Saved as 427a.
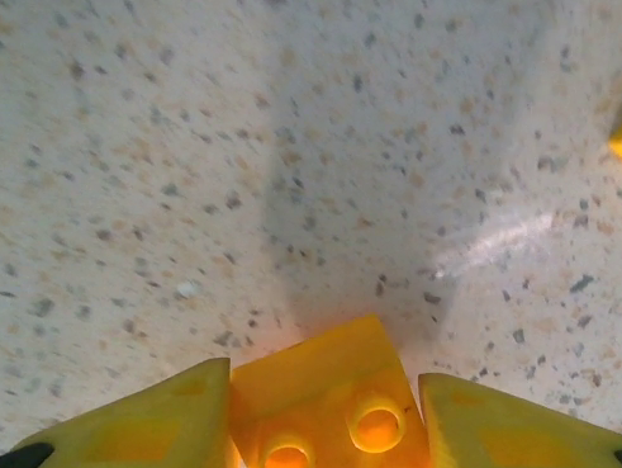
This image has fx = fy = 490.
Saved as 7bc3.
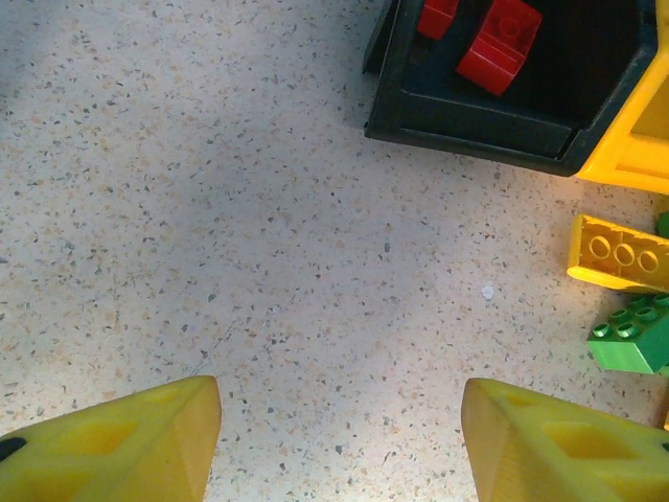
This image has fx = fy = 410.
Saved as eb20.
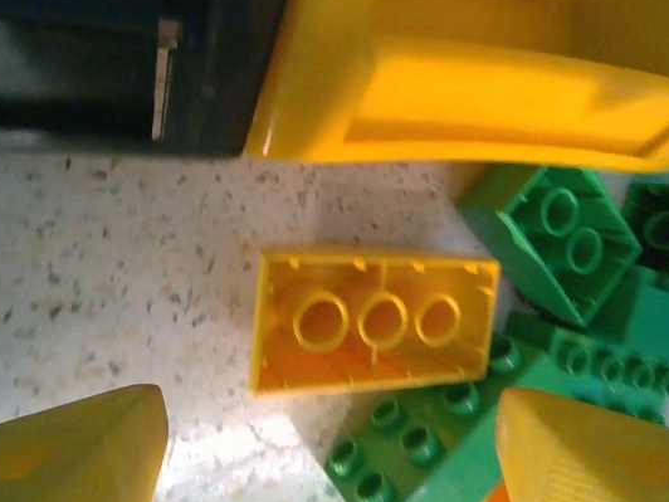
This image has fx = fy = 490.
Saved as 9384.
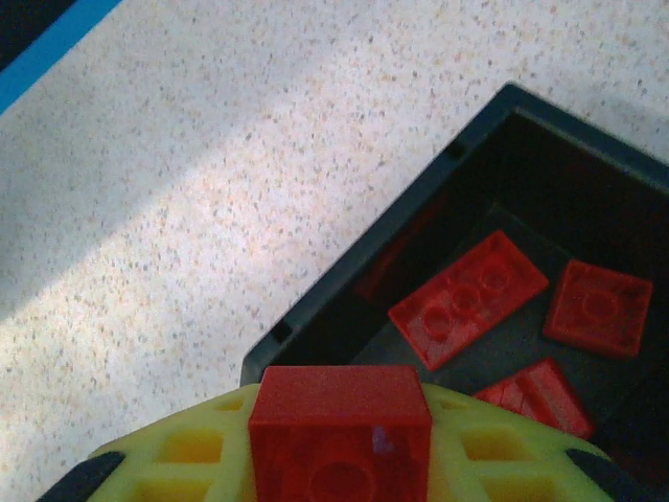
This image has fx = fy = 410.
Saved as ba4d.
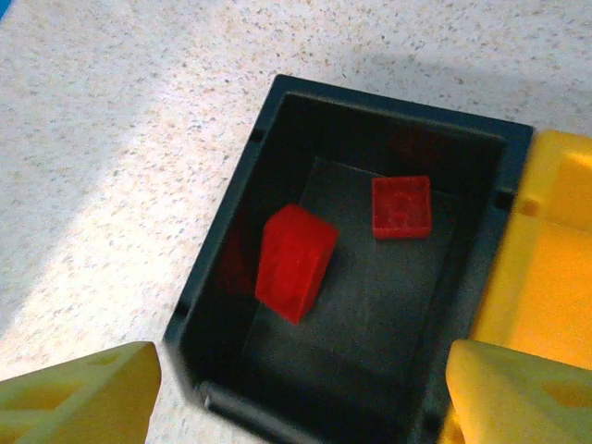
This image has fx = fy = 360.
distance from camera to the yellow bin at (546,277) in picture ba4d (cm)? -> approx. 19.8 centimetres
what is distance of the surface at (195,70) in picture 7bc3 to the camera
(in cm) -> approx. 22.0 centimetres
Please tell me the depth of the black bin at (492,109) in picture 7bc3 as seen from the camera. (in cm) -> approx. 20.1 centimetres
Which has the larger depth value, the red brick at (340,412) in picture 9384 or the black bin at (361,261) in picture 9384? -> the black bin
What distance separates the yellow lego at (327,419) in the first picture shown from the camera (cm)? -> approx. 8.3 centimetres
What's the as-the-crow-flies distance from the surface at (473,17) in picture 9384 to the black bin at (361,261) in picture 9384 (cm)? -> approx. 20.9 centimetres
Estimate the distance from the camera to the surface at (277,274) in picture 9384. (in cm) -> approx. 23.8 centimetres
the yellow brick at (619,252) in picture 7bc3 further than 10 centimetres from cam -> yep
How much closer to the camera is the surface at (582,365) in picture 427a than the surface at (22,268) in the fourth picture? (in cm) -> 18.2 centimetres
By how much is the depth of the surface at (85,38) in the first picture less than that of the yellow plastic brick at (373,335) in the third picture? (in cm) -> 2.9 centimetres
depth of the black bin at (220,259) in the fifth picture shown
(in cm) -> approx. 17.2 centimetres
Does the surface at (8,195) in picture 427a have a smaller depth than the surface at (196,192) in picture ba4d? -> yep
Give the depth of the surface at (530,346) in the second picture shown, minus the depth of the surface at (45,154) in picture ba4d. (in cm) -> -8.4 centimetres
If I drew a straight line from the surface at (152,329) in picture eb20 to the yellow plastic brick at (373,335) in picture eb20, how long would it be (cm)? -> approx. 5.3 centimetres
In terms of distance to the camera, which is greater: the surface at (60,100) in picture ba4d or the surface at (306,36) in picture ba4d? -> the surface at (60,100) in picture ba4d
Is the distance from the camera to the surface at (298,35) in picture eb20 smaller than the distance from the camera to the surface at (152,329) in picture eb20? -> yep
